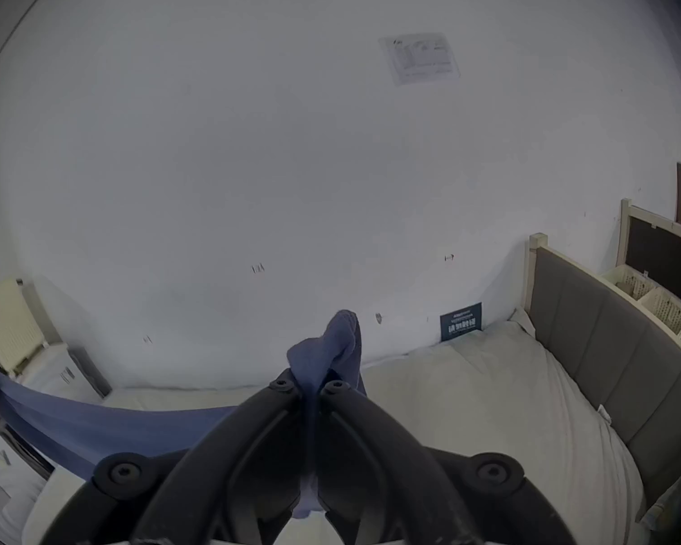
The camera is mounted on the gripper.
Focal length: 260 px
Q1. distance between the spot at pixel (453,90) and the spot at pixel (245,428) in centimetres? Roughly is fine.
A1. The direct distance between the spot at pixel (453,90) and the spot at pixel (245,428) works out to 89 centimeters.

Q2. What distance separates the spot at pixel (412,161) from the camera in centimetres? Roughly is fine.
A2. The spot at pixel (412,161) appears at a camera distance of 69 centimeters.

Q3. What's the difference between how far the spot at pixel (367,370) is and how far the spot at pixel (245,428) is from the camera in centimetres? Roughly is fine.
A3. The distance from the camera to the spot at pixel (367,370) exceeds that to the spot at pixel (245,428) by 83 centimeters.

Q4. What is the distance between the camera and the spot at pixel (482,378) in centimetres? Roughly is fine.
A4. The camera's distance to the spot at pixel (482,378) comes out to 70 centimeters.

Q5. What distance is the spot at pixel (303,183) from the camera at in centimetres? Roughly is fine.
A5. The spot at pixel (303,183) appears at a camera distance of 70 centimeters.

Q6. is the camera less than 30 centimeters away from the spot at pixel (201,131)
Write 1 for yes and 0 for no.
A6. 0

